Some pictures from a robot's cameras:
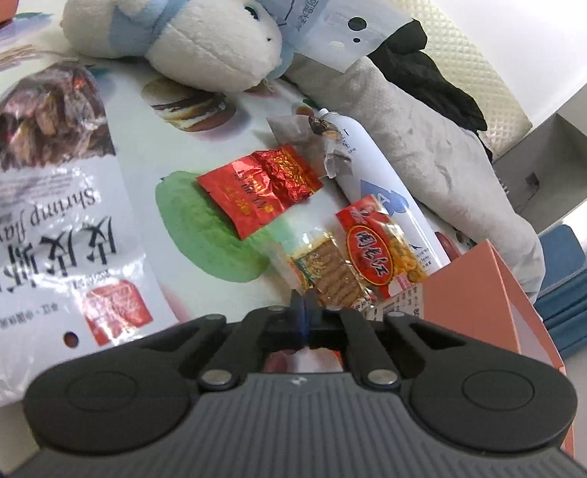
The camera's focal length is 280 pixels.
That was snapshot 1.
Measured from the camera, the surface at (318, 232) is 9.4 inches away.
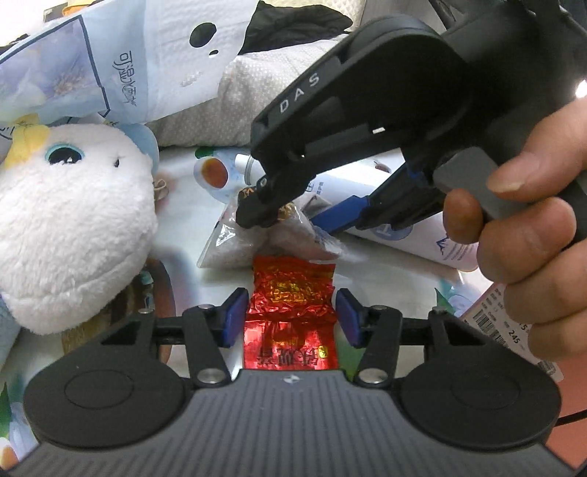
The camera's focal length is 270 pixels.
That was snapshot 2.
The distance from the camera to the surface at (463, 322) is 3.1 inches.
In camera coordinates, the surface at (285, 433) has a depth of 1.7 inches.
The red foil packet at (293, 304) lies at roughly 5.7 inches from the camera.
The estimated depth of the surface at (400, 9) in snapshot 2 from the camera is 53.7 inches.
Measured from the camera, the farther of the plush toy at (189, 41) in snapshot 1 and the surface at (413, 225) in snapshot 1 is the surface at (413, 225) in snapshot 1.
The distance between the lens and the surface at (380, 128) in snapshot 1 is 13.7 inches.
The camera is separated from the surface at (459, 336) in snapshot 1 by 2.7 inches.
